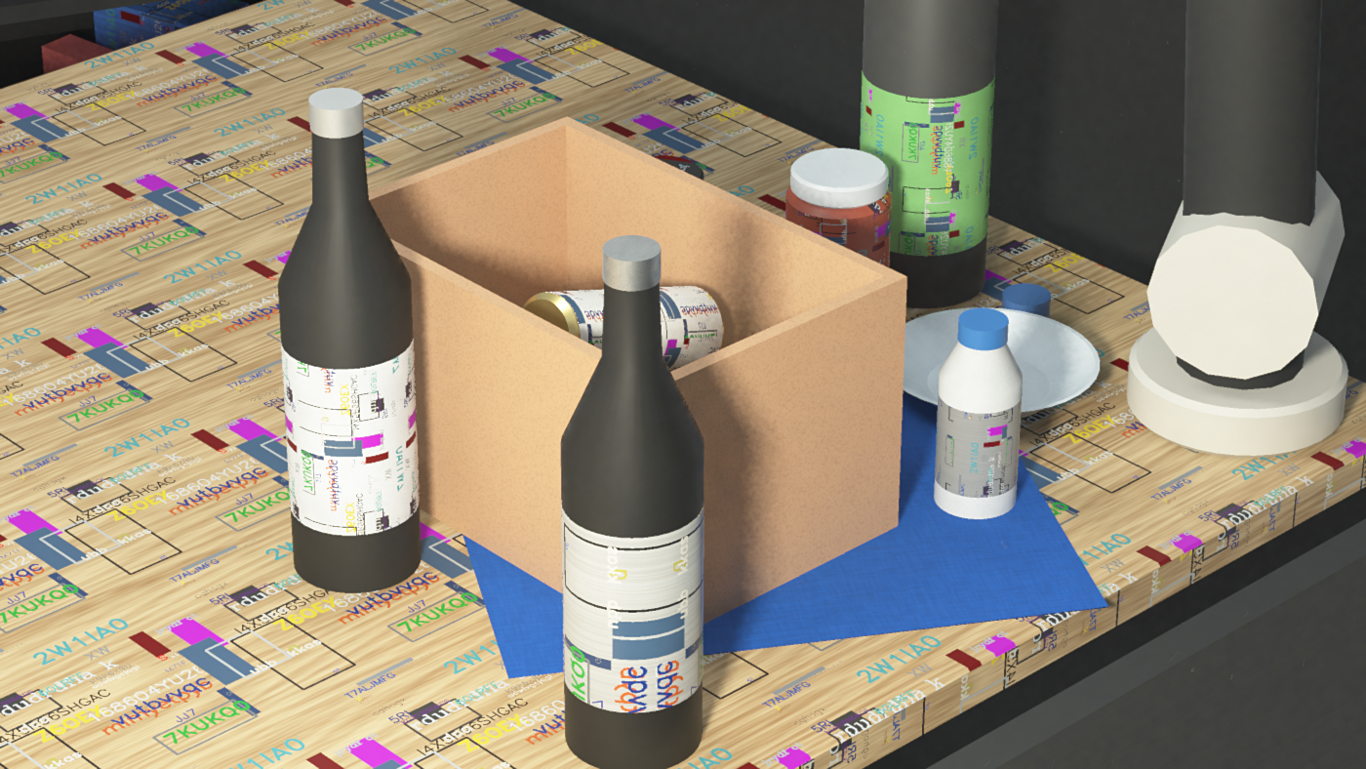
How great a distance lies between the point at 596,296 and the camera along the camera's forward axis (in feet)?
7.072

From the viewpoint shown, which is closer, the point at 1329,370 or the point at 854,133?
the point at 1329,370

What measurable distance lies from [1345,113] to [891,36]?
0.332m

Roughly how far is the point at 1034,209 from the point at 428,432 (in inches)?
27.48

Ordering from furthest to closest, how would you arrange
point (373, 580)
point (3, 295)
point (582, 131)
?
point (3, 295), point (582, 131), point (373, 580)

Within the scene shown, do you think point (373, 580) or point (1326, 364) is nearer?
point (373, 580)

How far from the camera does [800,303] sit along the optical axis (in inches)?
86.36

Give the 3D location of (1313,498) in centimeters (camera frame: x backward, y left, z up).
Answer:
(-226.9, -39.2, -7.1)

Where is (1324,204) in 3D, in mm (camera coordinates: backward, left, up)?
(-2292, -403, 113)

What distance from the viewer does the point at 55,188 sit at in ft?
8.573

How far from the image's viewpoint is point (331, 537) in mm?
2126

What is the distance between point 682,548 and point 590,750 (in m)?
0.137

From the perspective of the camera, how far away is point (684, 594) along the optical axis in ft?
6.372

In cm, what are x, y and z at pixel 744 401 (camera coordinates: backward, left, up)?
(-206.6, -3.5, -1.0)

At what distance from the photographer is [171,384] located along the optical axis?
236.2cm

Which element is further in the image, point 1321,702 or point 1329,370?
point 1329,370

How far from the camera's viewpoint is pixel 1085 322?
2441mm

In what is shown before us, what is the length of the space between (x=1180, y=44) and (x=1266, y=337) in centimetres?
38.0

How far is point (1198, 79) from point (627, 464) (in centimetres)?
51.9

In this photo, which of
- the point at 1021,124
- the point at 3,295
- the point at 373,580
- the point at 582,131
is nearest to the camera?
the point at 373,580

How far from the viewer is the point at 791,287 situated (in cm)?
219.5

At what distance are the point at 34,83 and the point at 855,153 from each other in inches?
28.57

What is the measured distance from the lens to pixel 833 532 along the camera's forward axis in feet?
7.113
